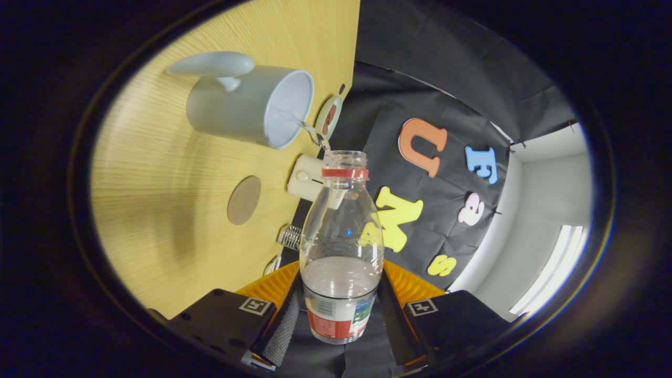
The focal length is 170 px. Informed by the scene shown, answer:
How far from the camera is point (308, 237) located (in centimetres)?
10.7

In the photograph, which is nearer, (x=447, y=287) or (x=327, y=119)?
(x=327, y=119)

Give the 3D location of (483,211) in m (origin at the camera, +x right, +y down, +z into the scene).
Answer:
(1.069, 0.138, 0.956)

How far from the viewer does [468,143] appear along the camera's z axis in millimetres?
858

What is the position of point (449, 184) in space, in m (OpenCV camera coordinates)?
(0.659, -0.079, 0.897)

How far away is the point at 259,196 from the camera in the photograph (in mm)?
354

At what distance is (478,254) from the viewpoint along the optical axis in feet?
3.469

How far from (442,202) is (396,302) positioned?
1017 millimetres

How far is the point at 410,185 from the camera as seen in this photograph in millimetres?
878

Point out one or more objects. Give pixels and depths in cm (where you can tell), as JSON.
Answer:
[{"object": "wooden table", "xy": [157, 173]}, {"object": "clear plastic bottle", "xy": [341, 247]}, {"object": "metal clip", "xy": [289, 236], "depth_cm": 60.8}, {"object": "thin stream", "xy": [310, 131]}, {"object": "round dish", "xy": [328, 117], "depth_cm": 54.8}, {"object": "round brown coaster", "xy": [244, 200], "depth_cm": 29.8}]

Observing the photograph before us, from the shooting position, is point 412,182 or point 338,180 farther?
point 412,182

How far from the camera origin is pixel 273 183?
16.05 inches

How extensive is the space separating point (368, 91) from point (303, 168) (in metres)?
0.700

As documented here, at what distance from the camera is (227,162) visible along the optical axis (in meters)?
0.219

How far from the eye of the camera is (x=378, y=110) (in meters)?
0.793

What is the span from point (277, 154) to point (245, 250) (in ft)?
0.902

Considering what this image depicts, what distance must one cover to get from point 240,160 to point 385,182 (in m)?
0.731

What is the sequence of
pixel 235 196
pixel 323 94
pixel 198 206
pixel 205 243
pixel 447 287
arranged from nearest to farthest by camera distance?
pixel 198 206 < pixel 205 243 < pixel 235 196 < pixel 323 94 < pixel 447 287
